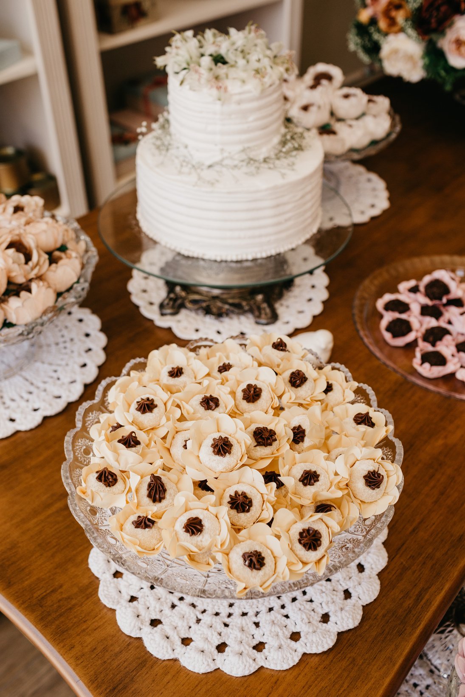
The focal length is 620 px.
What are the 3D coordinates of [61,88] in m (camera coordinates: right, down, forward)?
(-0.42, -0.64, 1.54)

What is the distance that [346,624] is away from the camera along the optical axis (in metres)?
0.69

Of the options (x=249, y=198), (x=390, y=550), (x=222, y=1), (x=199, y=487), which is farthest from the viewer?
(x=222, y=1)

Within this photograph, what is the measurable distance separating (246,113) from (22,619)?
746mm

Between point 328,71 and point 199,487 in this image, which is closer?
point 199,487

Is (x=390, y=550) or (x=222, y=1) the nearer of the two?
(x=390, y=550)

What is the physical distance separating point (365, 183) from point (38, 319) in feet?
3.00

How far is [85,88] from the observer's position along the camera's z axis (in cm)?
163

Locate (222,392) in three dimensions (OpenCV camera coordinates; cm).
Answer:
(-1, 5, 70)

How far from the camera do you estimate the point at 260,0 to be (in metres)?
1.93

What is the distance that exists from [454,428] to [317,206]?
1.42 feet

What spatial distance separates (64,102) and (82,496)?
1.23 metres

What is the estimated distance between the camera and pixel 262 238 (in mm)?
994

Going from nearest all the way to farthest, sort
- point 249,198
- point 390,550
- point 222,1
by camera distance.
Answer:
point 390,550 < point 249,198 < point 222,1

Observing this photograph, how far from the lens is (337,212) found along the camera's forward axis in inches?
47.3

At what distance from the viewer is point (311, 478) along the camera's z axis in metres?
0.62

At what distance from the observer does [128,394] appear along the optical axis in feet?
2.34

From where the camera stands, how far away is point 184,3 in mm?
1863

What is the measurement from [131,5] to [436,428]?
1388mm

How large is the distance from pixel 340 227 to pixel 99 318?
1.54 feet

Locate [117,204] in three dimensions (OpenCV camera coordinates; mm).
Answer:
(-232, -290, 1259)

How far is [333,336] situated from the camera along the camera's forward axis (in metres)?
1.06

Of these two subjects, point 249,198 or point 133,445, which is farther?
point 249,198
